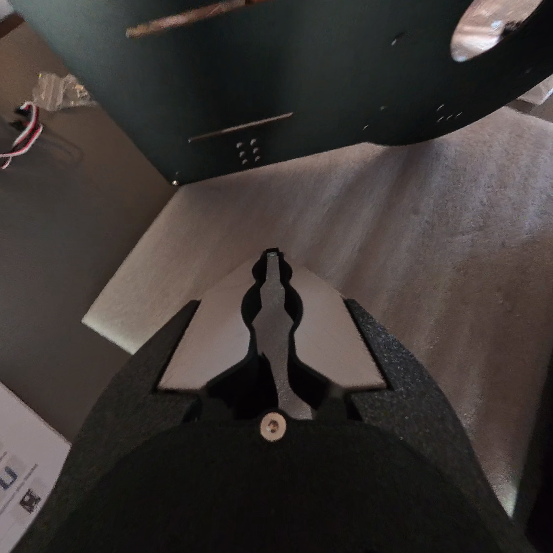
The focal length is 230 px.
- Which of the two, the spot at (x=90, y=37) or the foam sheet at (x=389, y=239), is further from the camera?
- The foam sheet at (x=389, y=239).
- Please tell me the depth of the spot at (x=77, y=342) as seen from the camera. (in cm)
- 16.0 centimeters.
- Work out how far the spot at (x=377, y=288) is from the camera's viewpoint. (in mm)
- 161 millimeters.
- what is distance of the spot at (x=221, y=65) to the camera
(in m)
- 0.102 meters.
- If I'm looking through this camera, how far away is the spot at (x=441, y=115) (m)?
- 0.159 meters.
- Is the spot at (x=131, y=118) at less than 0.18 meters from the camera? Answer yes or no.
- Yes.
